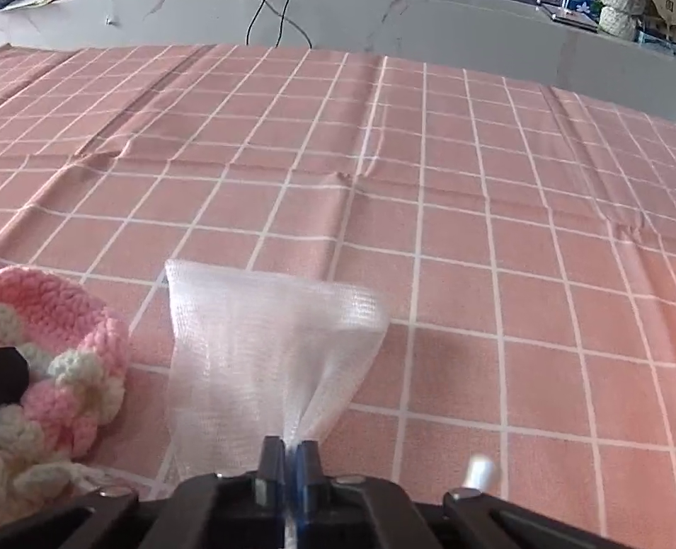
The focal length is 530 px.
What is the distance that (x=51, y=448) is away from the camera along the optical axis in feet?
0.476

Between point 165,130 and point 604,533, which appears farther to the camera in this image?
point 165,130

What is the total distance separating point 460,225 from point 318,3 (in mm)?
1331

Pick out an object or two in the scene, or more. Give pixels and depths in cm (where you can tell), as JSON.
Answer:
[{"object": "white translucent mesh pouch", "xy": [259, 347]}, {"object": "grey marble-look console", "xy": [372, 13], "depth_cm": 136.8}]

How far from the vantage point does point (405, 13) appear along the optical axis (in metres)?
1.351

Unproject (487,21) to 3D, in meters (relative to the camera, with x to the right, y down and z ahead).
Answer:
(0.420, -0.704, 1.314)

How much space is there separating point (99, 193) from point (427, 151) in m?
0.211

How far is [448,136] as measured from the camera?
14.50 inches

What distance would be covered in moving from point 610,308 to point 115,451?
23.0cm

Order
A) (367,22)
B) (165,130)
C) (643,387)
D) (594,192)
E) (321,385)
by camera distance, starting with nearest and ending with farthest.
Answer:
(321,385) < (643,387) < (594,192) < (165,130) < (367,22)

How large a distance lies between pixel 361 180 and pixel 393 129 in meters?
0.081

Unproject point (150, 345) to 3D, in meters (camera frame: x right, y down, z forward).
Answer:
(-0.075, 0.028, 0.203)

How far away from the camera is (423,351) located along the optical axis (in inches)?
8.38

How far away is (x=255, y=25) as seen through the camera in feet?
4.747

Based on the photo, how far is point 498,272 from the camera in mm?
254

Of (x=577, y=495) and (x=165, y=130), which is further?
(x=165, y=130)

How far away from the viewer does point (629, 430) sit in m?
0.186

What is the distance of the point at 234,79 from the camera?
17.44 inches
